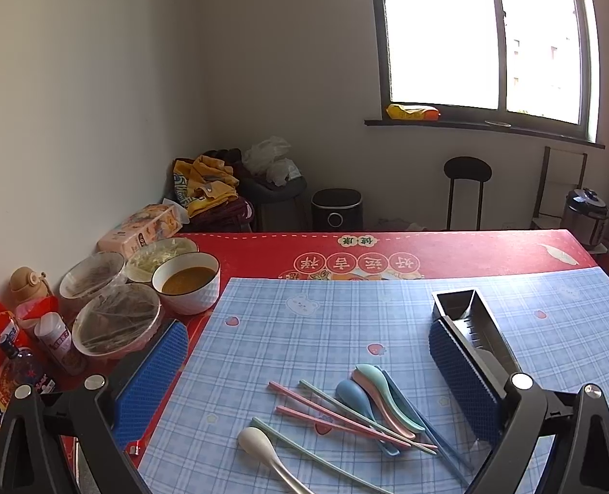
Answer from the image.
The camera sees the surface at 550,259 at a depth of 58 centimeters.
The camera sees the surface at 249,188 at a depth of 117 centimeters.
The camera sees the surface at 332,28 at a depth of 108 centimeters.
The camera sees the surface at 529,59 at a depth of 104 centimeters.
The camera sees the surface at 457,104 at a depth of 128 centimeters.
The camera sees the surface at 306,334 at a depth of 50 centimeters.
